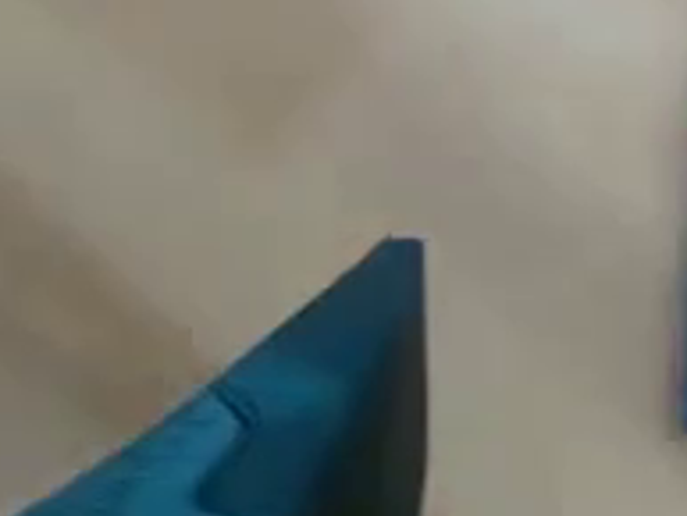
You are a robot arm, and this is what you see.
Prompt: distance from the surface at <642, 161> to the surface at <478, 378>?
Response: Just about 61 mm.

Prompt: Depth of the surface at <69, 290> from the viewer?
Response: That's 224 mm.

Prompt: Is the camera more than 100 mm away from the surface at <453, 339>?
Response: yep

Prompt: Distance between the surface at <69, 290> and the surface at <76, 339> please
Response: Roughly 9 mm.

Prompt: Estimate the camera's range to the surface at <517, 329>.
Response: I'd estimate 242 mm.

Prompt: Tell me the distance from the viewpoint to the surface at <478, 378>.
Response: Maybe 239 mm.

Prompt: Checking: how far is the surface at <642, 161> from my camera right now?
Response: Somewhere near 252 mm.

